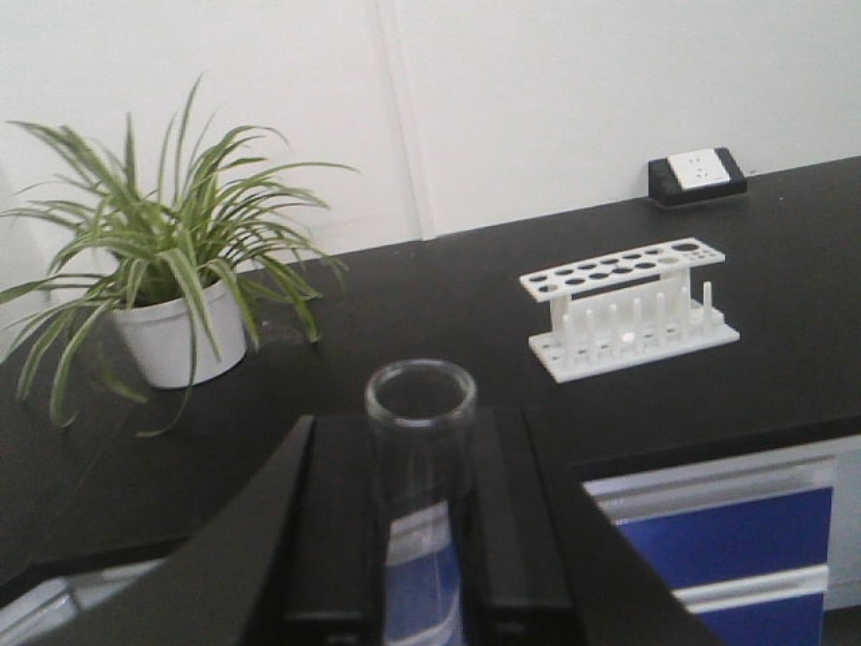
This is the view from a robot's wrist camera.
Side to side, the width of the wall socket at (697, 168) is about 8.9 centimeters.
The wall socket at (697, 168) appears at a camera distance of 122.9 centimeters.
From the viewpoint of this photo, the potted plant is 80.3 centimeters away.
